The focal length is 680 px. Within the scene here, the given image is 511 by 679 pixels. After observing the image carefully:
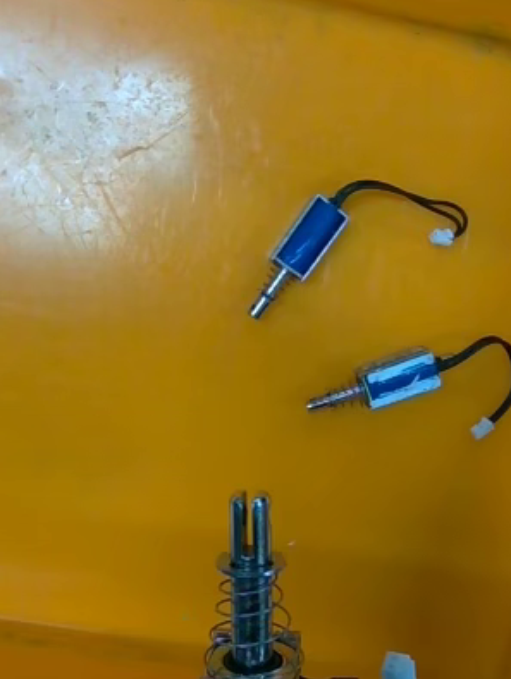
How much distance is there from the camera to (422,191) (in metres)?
0.270

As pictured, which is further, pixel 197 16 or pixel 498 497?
pixel 498 497

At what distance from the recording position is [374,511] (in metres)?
0.287

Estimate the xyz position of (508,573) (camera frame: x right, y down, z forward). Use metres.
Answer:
(0.113, 0.105, 0.295)

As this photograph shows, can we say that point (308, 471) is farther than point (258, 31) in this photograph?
Yes

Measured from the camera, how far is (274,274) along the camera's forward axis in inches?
10.63

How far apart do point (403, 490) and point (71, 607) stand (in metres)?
0.152

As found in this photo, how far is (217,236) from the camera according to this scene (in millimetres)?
267

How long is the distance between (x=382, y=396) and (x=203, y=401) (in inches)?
2.82

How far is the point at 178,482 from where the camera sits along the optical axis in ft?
0.916

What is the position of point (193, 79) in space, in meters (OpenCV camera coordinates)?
(-0.023, -0.097, 0.259)

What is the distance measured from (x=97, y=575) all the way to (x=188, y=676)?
0.057 meters

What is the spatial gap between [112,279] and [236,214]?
0.179 ft

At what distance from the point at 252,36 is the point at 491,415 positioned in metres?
0.178

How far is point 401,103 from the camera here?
26.5 cm

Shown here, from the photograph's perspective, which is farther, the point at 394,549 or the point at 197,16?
the point at 394,549

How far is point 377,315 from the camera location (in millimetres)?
275

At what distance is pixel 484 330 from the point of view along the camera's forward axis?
0.279 m

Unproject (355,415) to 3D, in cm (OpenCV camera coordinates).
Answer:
(4.1, 3.2, 28.0)

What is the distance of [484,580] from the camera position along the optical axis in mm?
295
